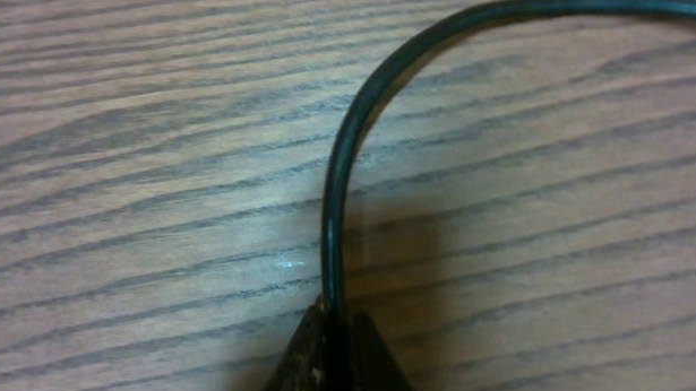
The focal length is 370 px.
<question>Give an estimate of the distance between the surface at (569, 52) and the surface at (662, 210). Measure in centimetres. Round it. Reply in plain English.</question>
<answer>The direct distance between the surface at (569, 52) and the surface at (662, 210) works out to 5 cm.</answer>
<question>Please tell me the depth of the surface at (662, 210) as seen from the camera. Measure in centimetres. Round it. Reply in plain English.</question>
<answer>The surface at (662, 210) appears at a camera distance of 10 cm.</answer>
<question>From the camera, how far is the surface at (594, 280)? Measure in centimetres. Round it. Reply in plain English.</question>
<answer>By my estimate, the surface at (594, 280) is 10 cm from the camera.</answer>
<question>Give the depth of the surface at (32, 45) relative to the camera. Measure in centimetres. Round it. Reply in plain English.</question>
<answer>The surface at (32, 45) is at a depth of 11 cm.</answer>
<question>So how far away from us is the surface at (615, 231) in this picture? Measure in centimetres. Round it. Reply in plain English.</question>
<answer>Looking through the camera, the surface at (615, 231) is about 10 cm away.</answer>
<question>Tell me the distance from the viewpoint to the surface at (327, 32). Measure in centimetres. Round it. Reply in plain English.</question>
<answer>The distance from the camera to the surface at (327, 32) is 10 cm.</answer>
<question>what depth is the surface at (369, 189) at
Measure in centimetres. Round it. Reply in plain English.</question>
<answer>The surface at (369, 189) has a depth from the camera of 10 cm.</answer>
